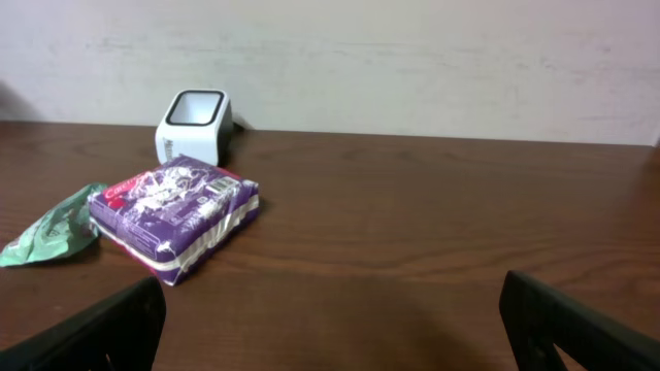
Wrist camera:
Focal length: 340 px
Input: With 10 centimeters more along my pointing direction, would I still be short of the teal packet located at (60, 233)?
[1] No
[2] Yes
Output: [2]
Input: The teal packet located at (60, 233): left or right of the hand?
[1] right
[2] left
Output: [2]
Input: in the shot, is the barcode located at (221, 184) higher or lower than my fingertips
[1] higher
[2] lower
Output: [1]
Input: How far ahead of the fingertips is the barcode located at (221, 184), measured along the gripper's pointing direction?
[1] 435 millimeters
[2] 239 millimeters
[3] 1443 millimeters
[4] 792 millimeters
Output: [2]
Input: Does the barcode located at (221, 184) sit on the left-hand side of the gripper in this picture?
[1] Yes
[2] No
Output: [1]
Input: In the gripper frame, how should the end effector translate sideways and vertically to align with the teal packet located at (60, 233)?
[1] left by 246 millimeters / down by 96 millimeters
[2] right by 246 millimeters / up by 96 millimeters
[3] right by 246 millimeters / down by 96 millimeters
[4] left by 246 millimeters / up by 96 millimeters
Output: [1]
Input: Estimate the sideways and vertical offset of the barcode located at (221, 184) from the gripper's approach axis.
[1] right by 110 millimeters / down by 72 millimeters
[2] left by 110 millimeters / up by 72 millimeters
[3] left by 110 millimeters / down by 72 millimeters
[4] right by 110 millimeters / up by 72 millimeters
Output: [3]
